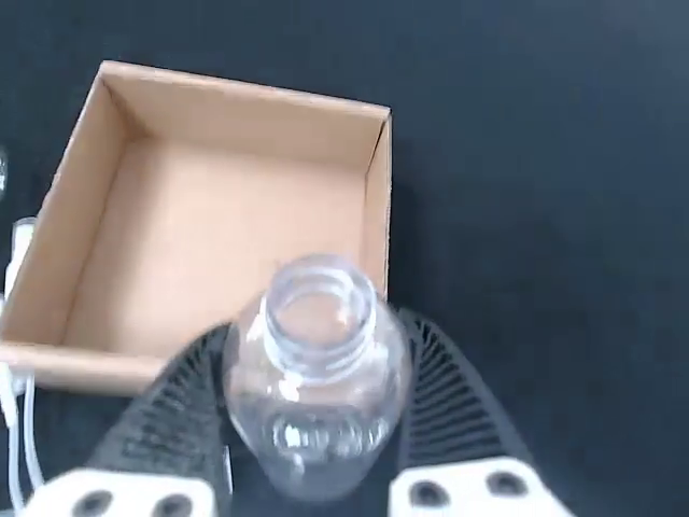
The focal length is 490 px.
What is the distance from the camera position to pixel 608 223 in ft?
0.97

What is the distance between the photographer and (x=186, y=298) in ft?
0.80

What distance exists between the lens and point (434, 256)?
27.5cm

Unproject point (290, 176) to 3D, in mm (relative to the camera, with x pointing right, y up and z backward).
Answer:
(-27, 44, -280)

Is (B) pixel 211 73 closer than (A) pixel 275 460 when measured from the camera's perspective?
No

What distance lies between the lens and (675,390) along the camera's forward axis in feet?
0.85

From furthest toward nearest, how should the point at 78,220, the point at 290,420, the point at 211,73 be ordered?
1. the point at 211,73
2. the point at 78,220
3. the point at 290,420

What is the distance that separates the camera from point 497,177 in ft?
0.99

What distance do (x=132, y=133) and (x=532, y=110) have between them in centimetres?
25.0

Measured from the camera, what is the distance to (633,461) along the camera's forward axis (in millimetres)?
243

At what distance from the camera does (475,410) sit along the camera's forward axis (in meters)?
0.09

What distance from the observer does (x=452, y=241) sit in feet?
0.92

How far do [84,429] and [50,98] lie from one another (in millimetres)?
188

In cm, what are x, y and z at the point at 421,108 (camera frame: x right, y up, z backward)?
(5.4, 9.3, -31.6)

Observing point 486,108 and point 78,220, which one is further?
point 486,108

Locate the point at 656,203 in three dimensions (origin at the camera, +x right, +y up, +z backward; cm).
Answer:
(19.8, 3.1, -30.5)

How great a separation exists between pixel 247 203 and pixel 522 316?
0.16 m

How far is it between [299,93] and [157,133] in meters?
0.09

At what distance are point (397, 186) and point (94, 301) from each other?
0.17 m

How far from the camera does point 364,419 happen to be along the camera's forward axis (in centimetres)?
10.7

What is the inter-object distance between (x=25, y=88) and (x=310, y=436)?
28.6cm

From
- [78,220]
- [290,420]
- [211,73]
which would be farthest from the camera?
[211,73]
